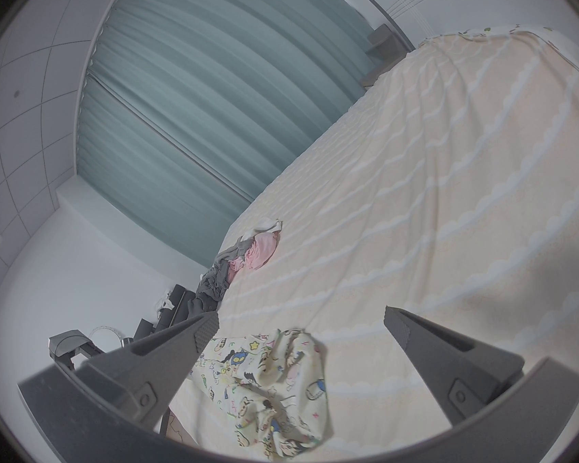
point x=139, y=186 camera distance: 5.6 ft
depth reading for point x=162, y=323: 6.0 ft
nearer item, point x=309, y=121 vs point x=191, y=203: Point x=309, y=121
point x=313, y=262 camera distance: 1.3 ft
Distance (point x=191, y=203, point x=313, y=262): 6.2 ft
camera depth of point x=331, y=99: 3.5 ft
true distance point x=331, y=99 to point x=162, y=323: 9.8 ft
